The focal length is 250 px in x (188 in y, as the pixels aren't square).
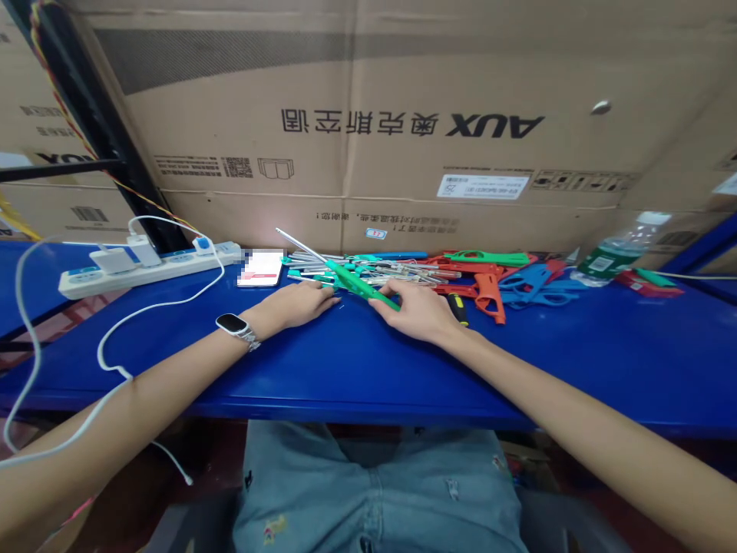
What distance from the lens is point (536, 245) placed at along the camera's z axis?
0.577 metres

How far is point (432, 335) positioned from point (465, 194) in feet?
1.139

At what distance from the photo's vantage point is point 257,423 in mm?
432

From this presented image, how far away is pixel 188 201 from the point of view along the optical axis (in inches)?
17.79

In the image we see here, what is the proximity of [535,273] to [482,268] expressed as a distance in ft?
0.309

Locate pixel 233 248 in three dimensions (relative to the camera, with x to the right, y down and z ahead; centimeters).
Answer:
(-28.5, -7.7, 49.1)

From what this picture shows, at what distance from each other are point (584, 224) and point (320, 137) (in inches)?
21.62

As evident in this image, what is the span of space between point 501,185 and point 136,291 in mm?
698

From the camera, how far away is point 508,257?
1.715ft

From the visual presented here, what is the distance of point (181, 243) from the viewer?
1.700 ft

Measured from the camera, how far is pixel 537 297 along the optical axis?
448mm

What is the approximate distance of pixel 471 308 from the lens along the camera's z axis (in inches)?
16.52

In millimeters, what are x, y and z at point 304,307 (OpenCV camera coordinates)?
(-88, 55, 322)

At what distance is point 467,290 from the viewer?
463mm

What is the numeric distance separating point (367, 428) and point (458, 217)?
0.744 m

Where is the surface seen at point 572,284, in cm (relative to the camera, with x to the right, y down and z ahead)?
(40.7, 2.1, 54.1)

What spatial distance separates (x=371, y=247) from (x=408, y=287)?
252 millimetres

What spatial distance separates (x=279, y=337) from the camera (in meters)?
0.332
